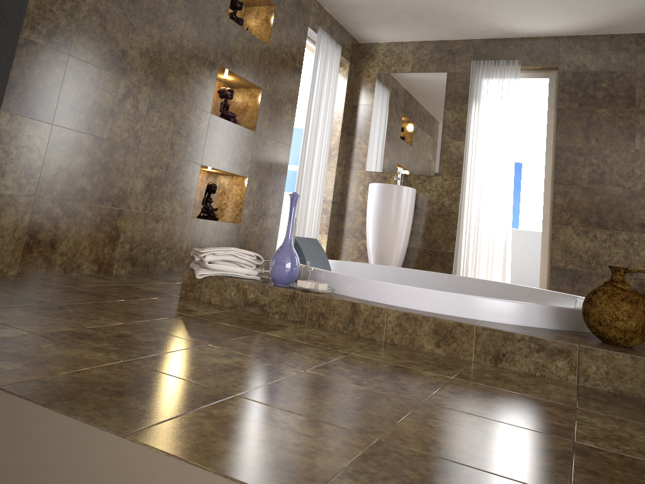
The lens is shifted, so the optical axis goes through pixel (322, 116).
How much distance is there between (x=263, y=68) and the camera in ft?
14.3

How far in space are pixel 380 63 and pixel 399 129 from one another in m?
0.78

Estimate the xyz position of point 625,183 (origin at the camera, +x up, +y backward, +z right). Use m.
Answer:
(-0.57, -4.68, 2.60)

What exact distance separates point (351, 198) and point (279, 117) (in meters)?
1.55

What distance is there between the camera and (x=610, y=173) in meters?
4.75

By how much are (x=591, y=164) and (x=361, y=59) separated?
8.34 ft

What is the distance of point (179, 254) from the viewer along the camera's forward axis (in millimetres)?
3504

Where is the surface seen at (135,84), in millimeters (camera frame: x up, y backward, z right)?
(184, -3132, -1074)

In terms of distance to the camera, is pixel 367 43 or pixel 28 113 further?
pixel 367 43

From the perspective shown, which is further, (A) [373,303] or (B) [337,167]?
(B) [337,167]

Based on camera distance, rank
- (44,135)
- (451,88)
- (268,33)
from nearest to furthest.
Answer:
(44,135)
(268,33)
(451,88)

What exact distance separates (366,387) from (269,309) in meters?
0.98

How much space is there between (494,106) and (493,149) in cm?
42

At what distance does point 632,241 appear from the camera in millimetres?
4553

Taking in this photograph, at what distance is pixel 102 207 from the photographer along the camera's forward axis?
2940 mm

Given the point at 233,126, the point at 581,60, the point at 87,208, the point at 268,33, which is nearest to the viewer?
the point at 87,208

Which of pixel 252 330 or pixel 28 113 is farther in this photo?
pixel 28 113

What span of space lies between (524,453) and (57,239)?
236 cm

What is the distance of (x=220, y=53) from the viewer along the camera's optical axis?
12.6 feet

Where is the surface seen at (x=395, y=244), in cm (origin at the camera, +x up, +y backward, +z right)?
(-118, -503, 68)

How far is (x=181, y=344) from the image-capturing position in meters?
1.60

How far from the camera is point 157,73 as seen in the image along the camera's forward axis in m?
3.28

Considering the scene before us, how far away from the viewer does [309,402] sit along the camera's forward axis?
3.99ft
